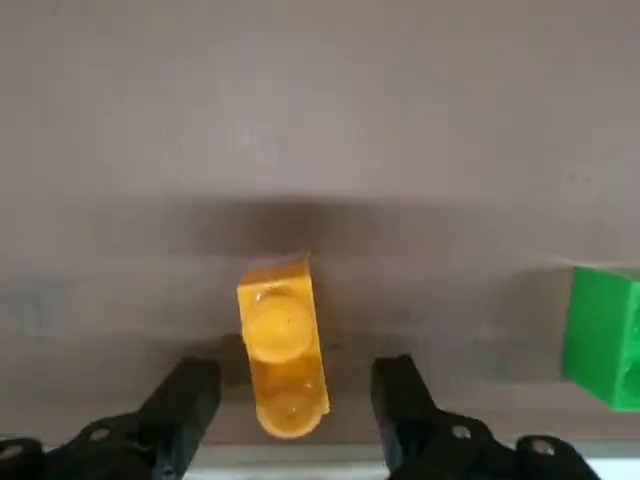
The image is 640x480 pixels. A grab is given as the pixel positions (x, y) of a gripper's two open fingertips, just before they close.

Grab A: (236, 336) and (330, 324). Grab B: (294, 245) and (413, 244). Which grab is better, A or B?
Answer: A

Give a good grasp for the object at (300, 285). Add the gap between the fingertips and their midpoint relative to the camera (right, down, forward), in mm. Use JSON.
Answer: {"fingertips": [[227, 347], [341, 328]], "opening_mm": 52, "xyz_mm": [-17, 42, 174]}

